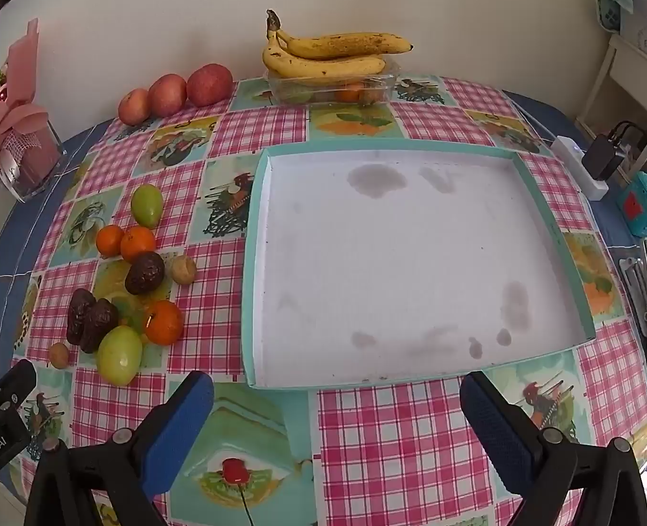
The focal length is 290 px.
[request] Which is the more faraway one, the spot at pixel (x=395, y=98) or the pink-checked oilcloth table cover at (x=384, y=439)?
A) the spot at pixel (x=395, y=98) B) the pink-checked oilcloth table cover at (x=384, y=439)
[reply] A
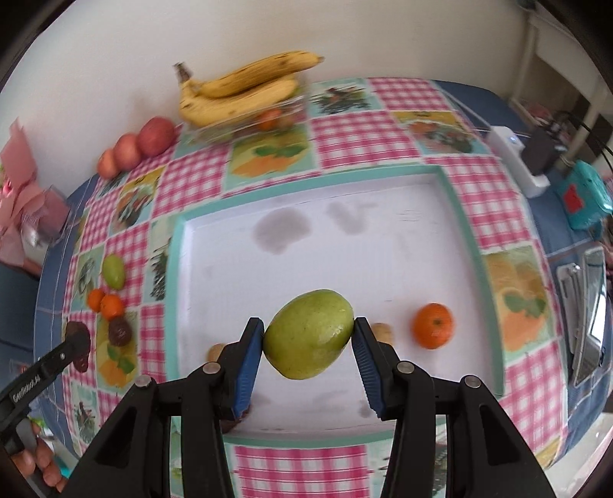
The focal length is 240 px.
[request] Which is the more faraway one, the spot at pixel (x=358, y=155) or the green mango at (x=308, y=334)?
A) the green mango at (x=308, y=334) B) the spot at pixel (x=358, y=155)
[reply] B
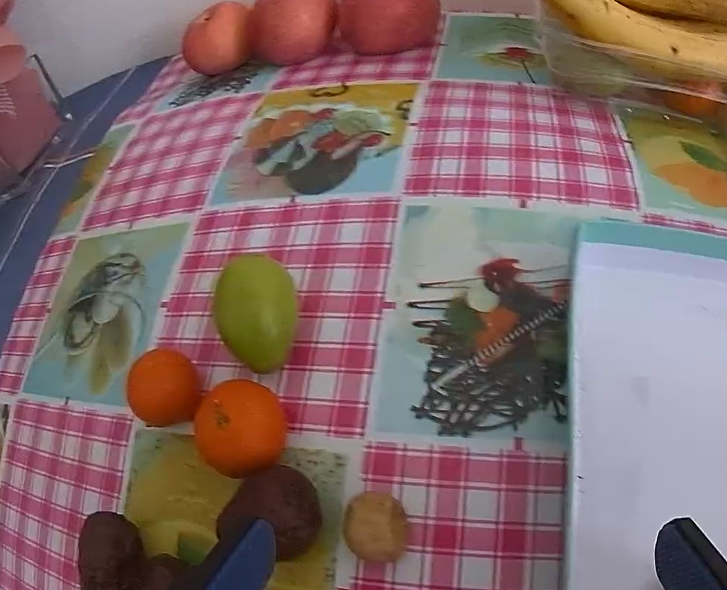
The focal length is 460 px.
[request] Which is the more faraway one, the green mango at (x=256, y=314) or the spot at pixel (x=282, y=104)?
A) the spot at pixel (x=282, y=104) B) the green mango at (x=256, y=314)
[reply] A
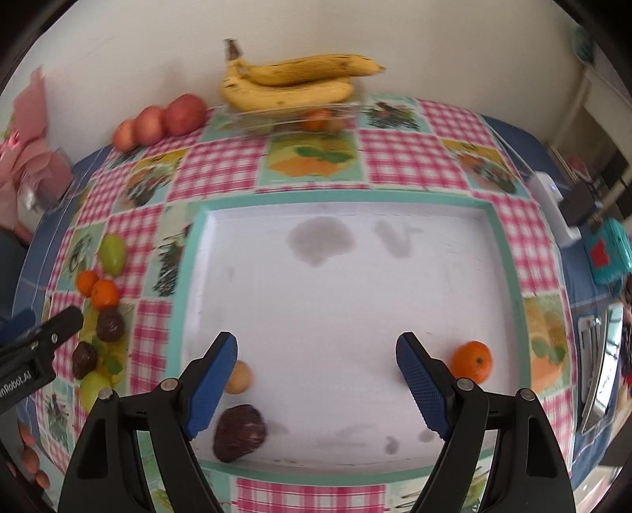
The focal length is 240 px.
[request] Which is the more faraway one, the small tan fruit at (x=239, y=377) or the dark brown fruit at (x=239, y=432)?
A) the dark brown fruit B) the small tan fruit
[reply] B
